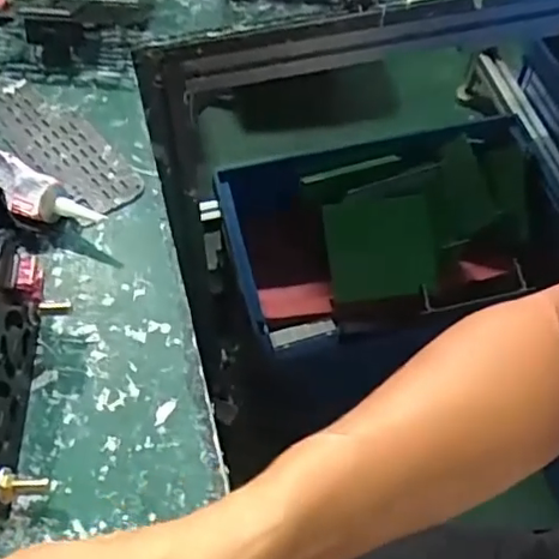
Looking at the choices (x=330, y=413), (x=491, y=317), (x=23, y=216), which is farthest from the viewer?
(x=330, y=413)

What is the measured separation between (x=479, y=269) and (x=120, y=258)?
2.675ft

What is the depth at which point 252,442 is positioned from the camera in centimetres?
110.1

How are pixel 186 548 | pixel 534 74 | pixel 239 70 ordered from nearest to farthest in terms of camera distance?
1. pixel 186 548
2. pixel 239 70
3. pixel 534 74

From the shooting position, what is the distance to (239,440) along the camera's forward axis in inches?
43.10

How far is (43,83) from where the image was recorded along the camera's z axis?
1.639 feet

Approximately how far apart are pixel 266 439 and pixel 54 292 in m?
0.764

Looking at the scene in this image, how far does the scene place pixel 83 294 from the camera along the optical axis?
1.324 ft

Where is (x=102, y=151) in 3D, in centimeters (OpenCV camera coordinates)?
(-12.4, -8.8, 46.4)

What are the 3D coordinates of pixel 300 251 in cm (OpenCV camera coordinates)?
(3.3, -4.4, 110.6)

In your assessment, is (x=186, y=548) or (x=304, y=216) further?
(x=304, y=216)

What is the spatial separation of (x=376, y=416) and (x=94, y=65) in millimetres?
357

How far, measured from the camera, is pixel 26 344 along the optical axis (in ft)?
1.192

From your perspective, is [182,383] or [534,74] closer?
[182,383]

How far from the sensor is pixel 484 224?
1.085 metres

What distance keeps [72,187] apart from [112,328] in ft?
0.369

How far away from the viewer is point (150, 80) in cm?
55.6

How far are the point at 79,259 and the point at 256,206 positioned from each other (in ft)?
2.255

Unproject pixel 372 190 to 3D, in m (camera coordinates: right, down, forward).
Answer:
(0.145, -0.138, 1.075)

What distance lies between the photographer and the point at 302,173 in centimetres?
109.9

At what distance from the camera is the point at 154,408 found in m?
0.367

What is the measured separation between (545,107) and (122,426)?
49.23 inches

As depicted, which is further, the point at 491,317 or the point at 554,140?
the point at 554,140
